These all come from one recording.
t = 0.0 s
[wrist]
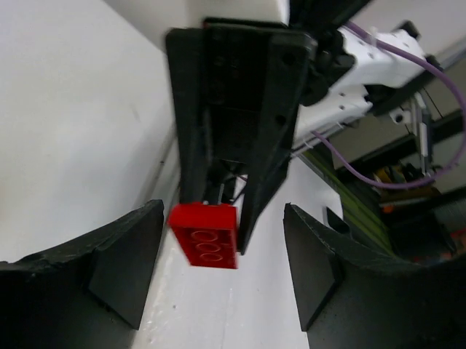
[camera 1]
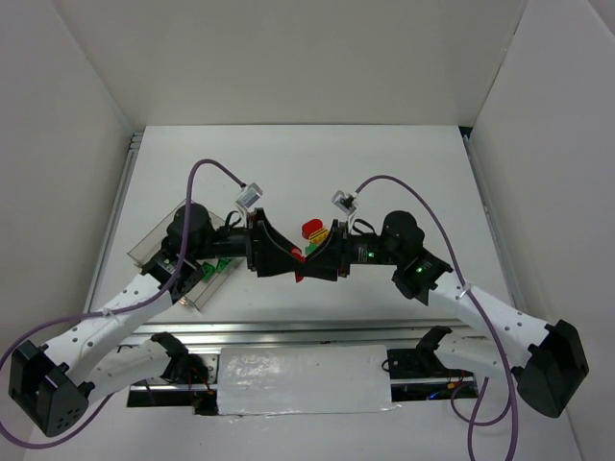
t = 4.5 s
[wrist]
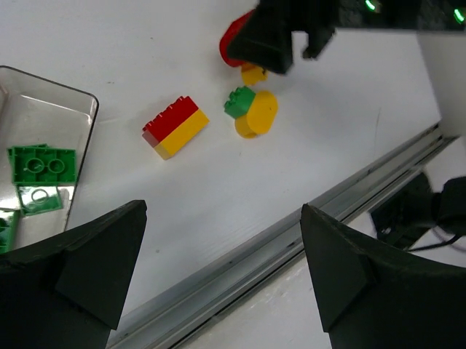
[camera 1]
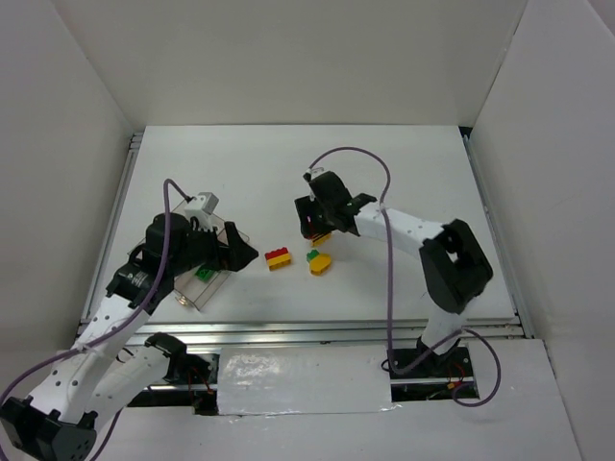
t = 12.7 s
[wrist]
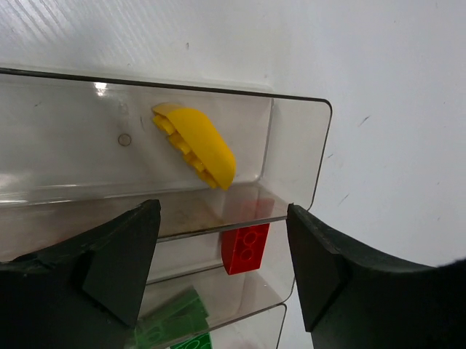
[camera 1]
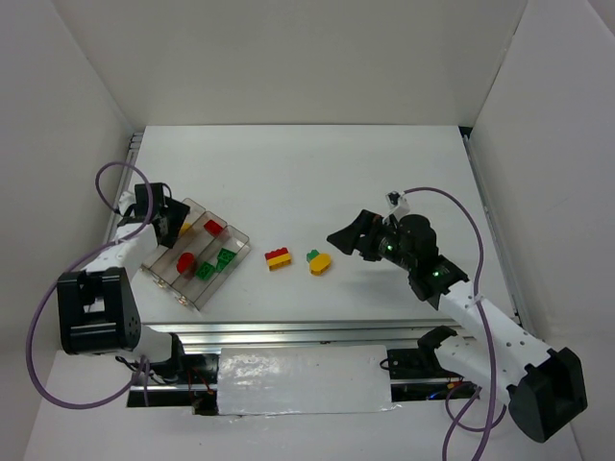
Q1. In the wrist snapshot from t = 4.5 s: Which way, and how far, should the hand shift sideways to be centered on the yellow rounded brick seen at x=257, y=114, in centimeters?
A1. 3.5 right

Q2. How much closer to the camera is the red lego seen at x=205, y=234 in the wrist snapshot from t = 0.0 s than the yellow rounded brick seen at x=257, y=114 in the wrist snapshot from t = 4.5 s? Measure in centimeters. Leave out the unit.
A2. 21.9

